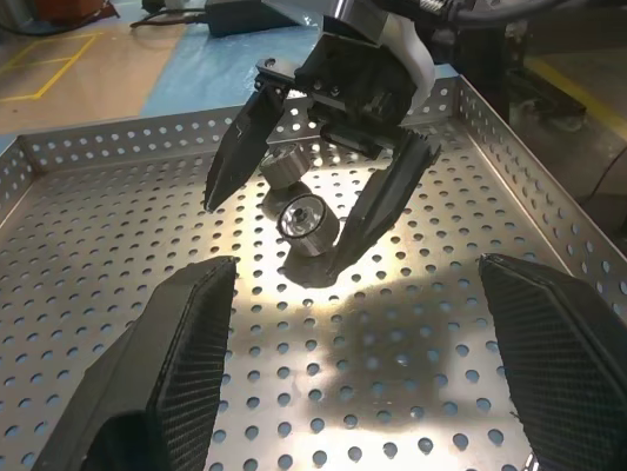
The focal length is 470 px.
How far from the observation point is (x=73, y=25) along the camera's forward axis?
0.86 metres

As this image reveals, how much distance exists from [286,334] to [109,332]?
0.338ft

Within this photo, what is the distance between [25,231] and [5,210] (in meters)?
0.04

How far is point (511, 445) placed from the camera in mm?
188

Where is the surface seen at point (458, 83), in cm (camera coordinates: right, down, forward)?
(12.6, -13.3, 40.2)

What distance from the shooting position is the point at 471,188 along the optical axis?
328 millimetres

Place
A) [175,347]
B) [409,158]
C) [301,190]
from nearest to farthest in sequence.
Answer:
[175,347], [409,158], [301,190]

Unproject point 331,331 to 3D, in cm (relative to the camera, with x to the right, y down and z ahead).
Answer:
(0.9, 5.1, 24.4)

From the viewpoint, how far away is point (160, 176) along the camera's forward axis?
1.290 feet

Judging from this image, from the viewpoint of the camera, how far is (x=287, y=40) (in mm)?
654

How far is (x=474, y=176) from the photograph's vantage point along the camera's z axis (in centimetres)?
34.0

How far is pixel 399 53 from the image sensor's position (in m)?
0.22

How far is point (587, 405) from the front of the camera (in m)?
0.07

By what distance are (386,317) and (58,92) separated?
1.814 ft

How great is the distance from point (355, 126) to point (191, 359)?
189 millimetres

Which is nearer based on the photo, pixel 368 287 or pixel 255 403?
pixel 255 403

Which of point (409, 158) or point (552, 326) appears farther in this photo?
point (409, 158)

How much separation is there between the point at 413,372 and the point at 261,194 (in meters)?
0.19

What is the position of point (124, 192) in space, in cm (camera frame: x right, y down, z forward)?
(-15.7, -3.5, 37.9)

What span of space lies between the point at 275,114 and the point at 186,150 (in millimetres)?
182

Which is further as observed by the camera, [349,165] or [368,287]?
[349,165]

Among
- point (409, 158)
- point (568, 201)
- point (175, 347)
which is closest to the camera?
point (175, 347)

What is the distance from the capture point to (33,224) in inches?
14.10
